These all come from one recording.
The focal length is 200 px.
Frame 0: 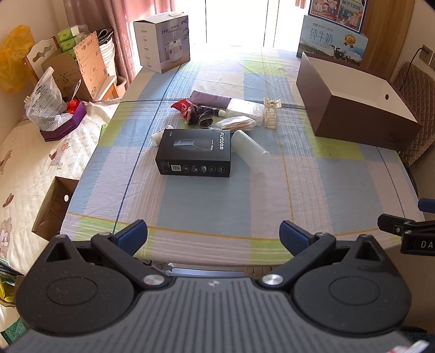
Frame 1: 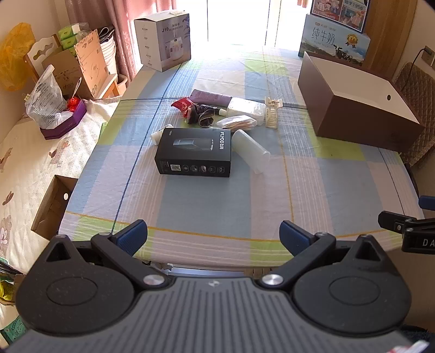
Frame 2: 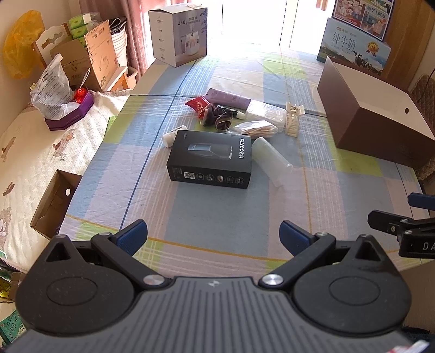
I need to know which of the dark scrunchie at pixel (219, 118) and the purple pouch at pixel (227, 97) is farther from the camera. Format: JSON {"estimate": "purple pouch"}
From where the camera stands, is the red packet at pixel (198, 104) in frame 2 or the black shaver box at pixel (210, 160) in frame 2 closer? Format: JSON {"estimate": "black shaver box"}
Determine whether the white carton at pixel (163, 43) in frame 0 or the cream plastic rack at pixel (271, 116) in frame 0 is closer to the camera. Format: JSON {"estimate": "cream plastic rack"}
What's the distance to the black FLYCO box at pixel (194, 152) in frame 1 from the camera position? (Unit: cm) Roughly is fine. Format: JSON {"estimate_cm": 34}
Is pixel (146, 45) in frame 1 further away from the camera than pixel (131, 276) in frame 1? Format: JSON {"estimate": true}
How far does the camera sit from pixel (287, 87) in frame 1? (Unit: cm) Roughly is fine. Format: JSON {"estimate_cm": 54}
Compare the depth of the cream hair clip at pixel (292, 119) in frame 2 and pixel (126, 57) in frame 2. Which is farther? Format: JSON {"estimate": "pixel (126, 57) in frame 2"}
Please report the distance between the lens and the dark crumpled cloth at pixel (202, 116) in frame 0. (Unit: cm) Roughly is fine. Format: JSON {"estimate_cm": 41}
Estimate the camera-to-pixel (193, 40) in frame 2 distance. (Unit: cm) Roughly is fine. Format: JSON {"estimate_cm": 53}
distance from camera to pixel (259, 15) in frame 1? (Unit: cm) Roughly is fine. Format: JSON {"estimate_cm": 137}
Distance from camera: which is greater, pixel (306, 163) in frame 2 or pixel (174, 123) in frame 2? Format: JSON {"estimate": "pixel (174, 123) in frame 2"}
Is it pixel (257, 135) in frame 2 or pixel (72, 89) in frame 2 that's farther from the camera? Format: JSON {"estimate": "pixel (72, 89) in frame 2"}
